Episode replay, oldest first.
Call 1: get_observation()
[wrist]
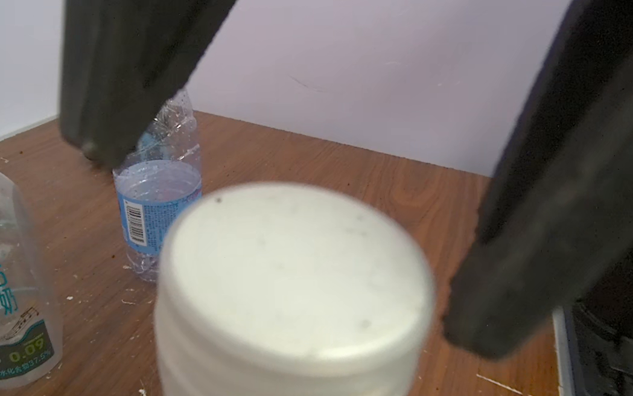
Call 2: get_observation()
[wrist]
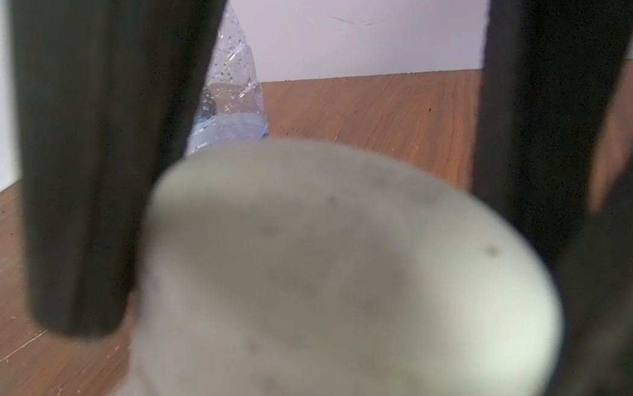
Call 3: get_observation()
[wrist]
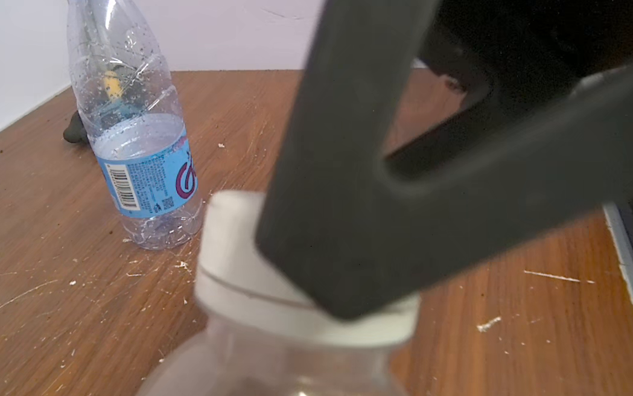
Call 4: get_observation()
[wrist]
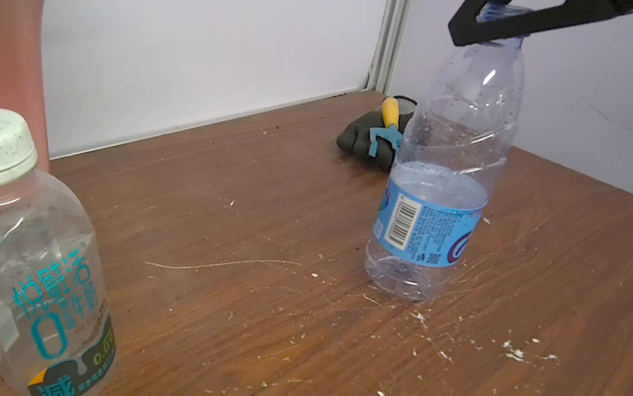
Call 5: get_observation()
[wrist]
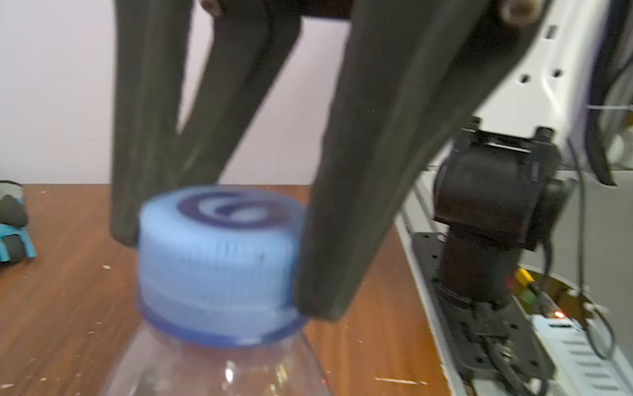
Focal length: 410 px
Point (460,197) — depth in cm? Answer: 35.6
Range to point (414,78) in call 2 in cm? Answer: 59.2
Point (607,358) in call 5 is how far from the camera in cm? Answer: 36.8
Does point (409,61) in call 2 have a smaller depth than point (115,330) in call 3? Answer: no
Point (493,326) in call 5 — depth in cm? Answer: 37.0
